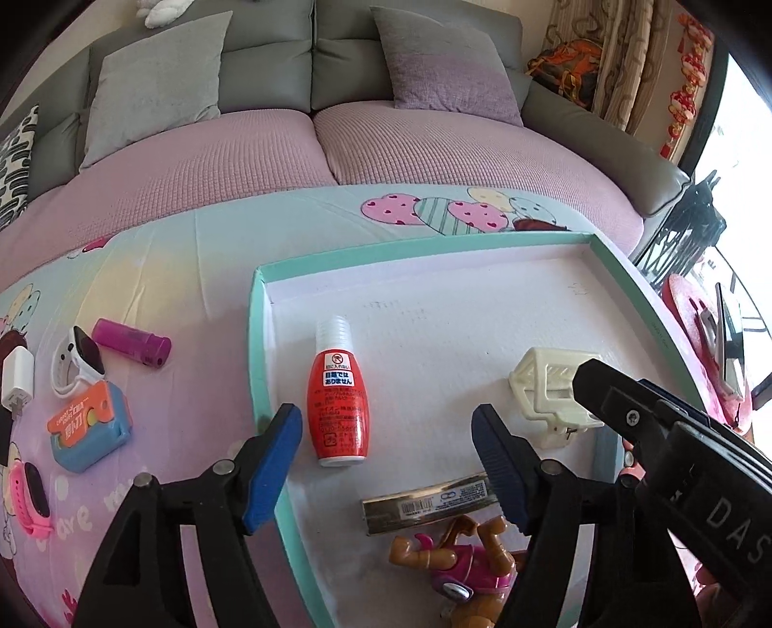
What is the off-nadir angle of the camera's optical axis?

About 38 degrees.

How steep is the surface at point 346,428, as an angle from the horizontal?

About 14 degrees.

